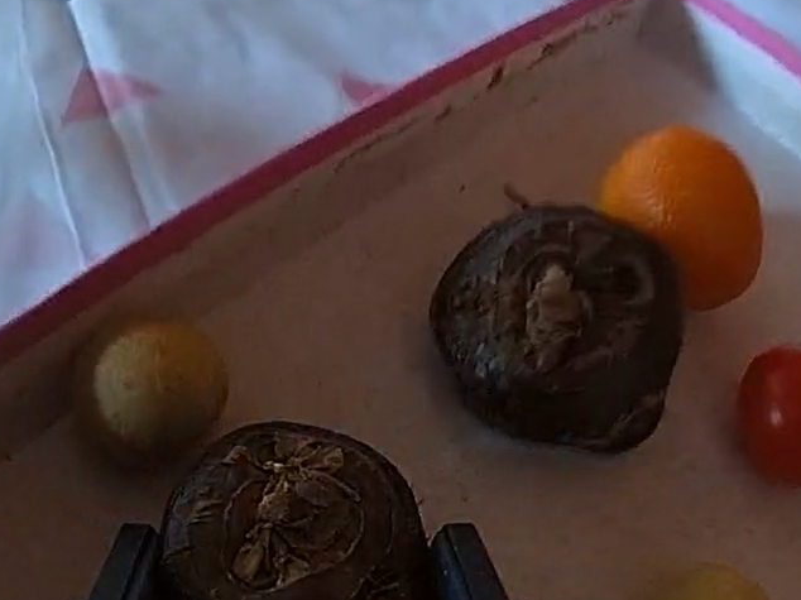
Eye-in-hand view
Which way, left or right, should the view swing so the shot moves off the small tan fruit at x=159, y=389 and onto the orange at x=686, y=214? right
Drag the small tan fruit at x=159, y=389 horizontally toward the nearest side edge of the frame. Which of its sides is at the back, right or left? right
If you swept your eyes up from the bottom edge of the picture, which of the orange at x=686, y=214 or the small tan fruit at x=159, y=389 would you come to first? the small tan fruit
